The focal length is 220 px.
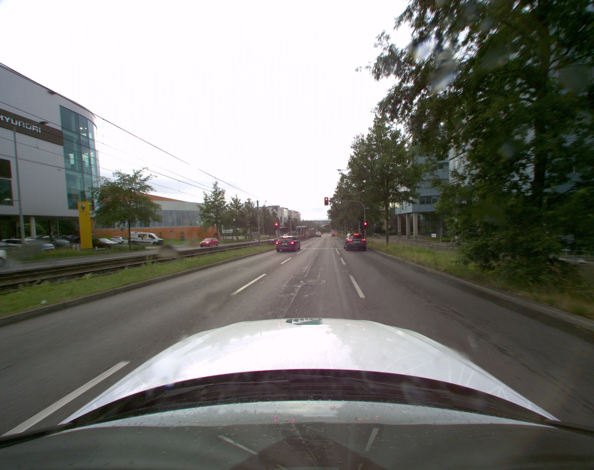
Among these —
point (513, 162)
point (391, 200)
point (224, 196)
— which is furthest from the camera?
point (224, 196)

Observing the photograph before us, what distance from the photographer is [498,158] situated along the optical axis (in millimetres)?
5332

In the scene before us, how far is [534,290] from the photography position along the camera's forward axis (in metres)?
4.91

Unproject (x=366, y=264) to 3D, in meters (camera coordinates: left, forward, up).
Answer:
(-3.23, 10.93, -1.51)

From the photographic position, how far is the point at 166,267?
9229mm

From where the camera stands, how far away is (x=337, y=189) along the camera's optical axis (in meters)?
36.4

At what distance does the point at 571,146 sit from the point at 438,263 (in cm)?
519

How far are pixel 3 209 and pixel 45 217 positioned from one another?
368 inches

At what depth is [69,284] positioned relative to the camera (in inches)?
243

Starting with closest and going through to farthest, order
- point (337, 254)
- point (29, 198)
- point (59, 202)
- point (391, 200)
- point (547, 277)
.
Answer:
point (547, 277) < point (337, 254) < point (391, 200) < point (29, 198) < point (59, 202)

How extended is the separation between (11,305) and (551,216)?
37.1ft

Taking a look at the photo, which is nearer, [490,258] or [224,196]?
[490,258]

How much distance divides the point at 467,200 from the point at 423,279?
2.71m

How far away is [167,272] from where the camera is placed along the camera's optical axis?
8.40 meters

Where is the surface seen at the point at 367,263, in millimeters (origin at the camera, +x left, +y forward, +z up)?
(-3430, 11433, -1518)

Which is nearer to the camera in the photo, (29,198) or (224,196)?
(29,198)

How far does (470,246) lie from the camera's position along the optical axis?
248 inches

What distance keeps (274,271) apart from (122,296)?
489cm

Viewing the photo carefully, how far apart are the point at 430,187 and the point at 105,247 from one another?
1392 inches

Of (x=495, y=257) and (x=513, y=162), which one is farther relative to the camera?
(x=495, y=257)

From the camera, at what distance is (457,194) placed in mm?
6806

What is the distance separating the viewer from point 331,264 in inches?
442

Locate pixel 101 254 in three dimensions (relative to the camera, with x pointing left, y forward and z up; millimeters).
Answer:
(22223, 24785, -2246)
